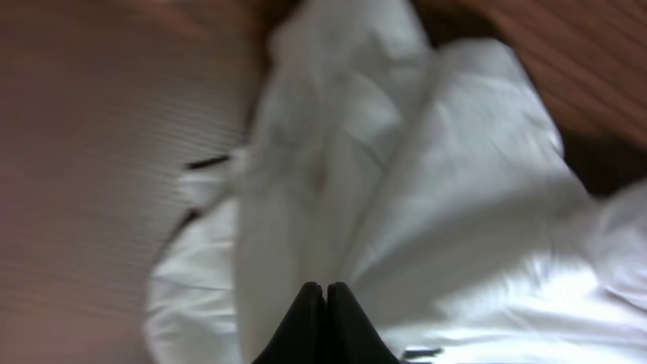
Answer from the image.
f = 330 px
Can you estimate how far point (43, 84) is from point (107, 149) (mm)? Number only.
38

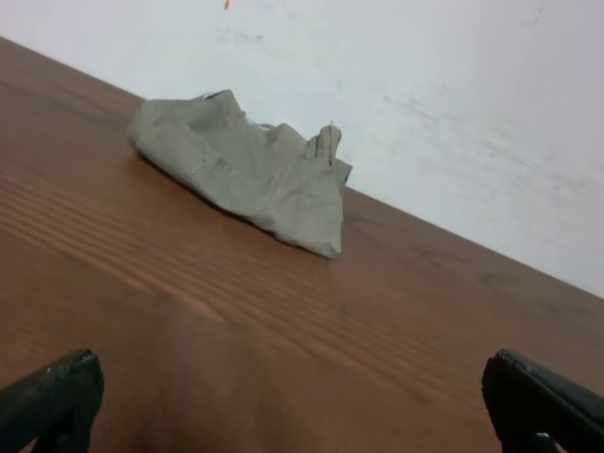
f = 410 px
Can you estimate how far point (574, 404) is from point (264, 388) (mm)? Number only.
248

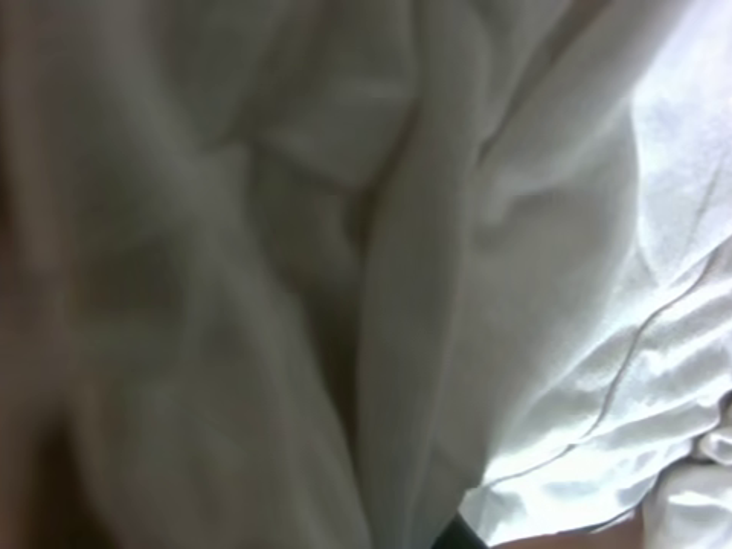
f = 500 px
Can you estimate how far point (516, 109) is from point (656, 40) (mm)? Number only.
33

